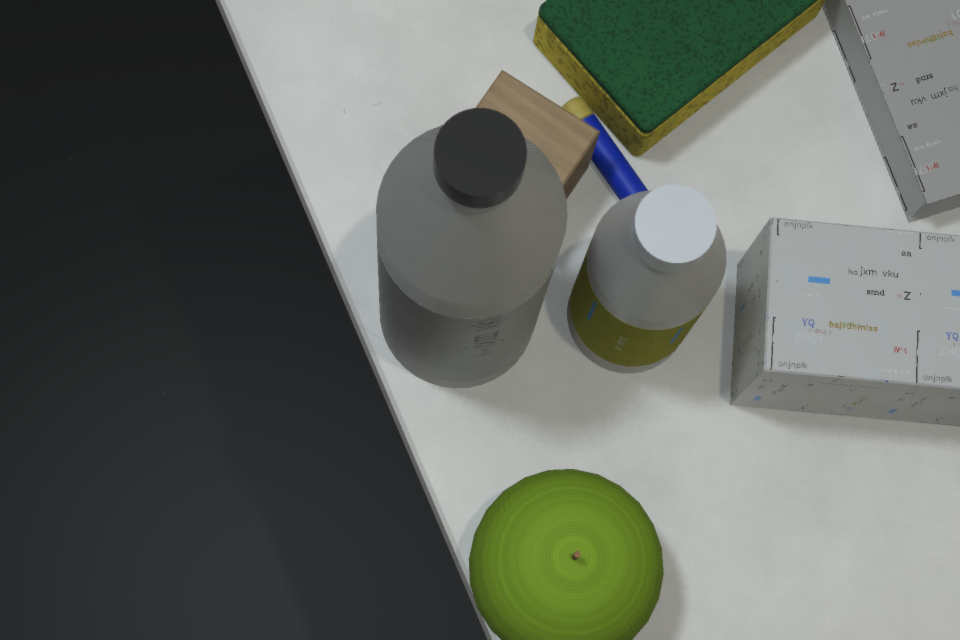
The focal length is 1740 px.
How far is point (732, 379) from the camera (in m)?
0.76
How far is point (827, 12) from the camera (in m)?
0.81
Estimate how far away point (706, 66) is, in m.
0.76
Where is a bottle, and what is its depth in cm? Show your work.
Location: (466, 248)
Edges: (377, 248), (560, 248)
Apparent size = 560 − 377 = 183 px
True size ≈ 6.5 cm
Distance from the camera = focal length × true size ÷ apparent size = 1740 × 6.5 ÷ 183 = 61.8 cm
